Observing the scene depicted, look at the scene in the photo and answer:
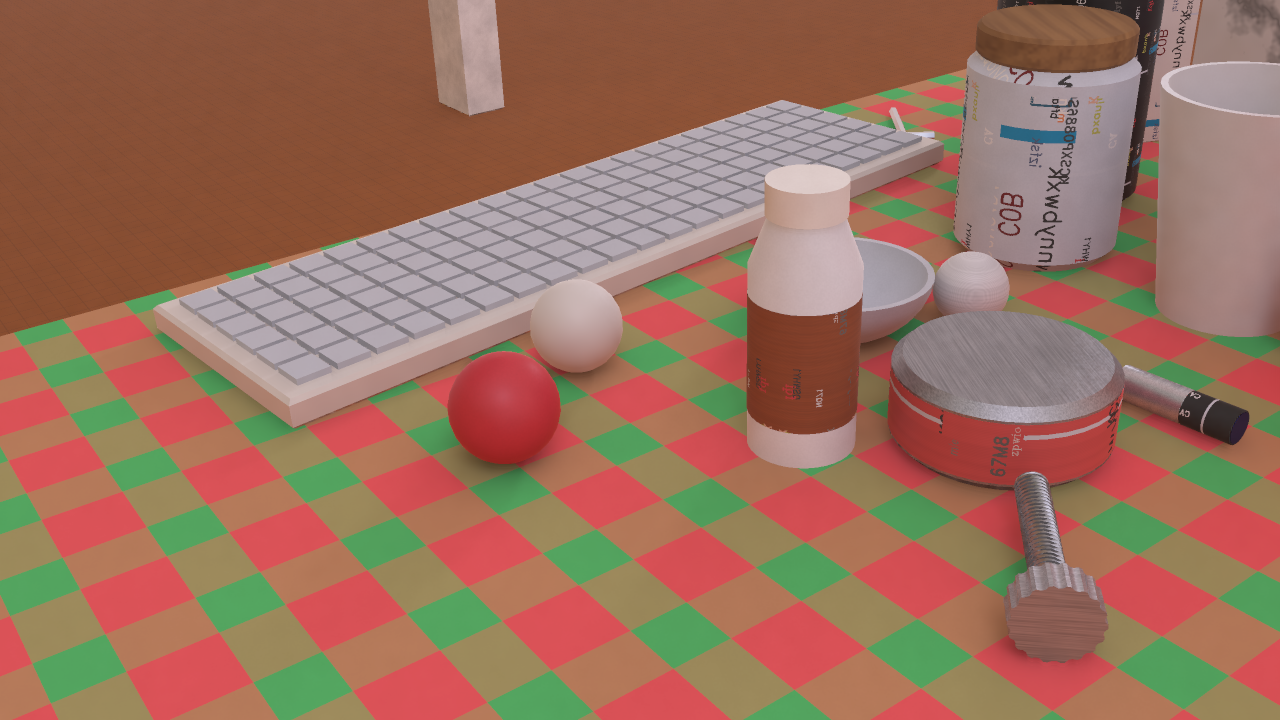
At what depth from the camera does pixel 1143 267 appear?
634 millimetres

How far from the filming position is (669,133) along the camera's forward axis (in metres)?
2.816

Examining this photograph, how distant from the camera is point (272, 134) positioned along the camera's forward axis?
9.551 feet

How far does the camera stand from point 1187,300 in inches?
22.45

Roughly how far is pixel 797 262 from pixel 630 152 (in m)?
0.328

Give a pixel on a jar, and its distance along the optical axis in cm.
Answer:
(1046, 135), 59.7 cm

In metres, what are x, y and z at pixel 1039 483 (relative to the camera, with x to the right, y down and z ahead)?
(0.135, 0.042, 0.437)

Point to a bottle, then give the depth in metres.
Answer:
(804, 320), 0.458 metres

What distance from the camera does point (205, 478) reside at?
49.6 centimetres

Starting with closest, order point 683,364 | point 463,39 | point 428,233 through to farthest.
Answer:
point 683,364 → point 428,233 → point 463,39

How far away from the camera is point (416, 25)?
378.0cm

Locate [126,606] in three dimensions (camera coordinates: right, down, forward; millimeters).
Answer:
(-170, 82, 428)

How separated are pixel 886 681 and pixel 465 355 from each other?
26.0cm

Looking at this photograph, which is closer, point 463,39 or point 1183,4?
point 1183,4

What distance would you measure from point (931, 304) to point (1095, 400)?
15.6cm

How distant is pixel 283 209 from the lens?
2492 mm

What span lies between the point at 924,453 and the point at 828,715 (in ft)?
0.440

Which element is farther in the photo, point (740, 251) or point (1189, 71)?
point (740, 251)

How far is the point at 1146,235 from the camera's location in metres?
0.669
